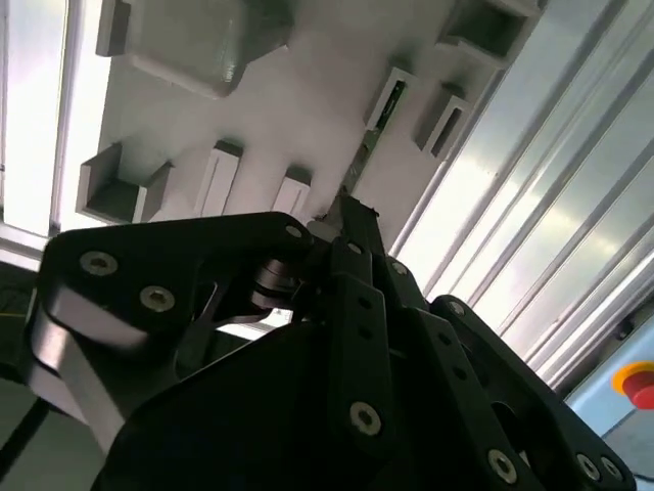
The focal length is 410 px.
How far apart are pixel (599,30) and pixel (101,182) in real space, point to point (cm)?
30.8 centimeters.

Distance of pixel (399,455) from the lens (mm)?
70 millimeters.

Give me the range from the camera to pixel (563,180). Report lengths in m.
0.275 meters.

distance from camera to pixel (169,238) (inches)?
3.5 inches.

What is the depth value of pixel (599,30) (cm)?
23.0 centimeters.

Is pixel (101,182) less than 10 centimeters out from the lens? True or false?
False.

